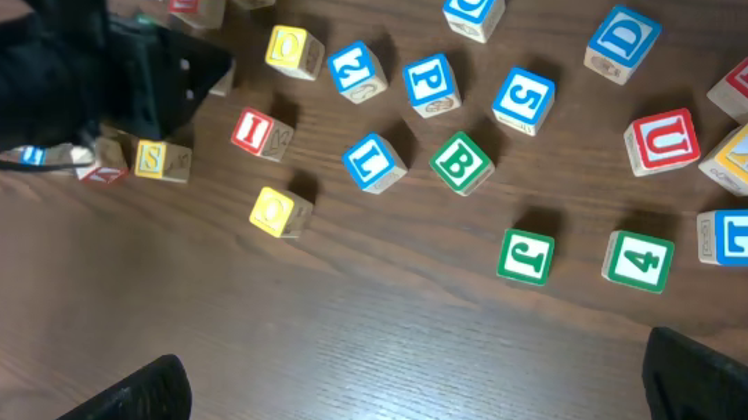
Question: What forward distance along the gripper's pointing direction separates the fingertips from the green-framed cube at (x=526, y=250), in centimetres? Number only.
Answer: 17.0

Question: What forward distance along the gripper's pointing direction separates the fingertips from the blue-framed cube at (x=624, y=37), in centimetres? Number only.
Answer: 21.3

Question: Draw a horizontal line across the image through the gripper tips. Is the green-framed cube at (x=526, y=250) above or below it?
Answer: above

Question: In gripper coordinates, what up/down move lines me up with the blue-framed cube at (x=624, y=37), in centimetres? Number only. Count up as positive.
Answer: 5.7

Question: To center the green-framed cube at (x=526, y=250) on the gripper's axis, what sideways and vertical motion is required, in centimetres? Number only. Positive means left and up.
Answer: -7.6, -6.3

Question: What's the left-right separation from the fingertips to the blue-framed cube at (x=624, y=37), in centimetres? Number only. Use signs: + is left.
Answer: -13.1

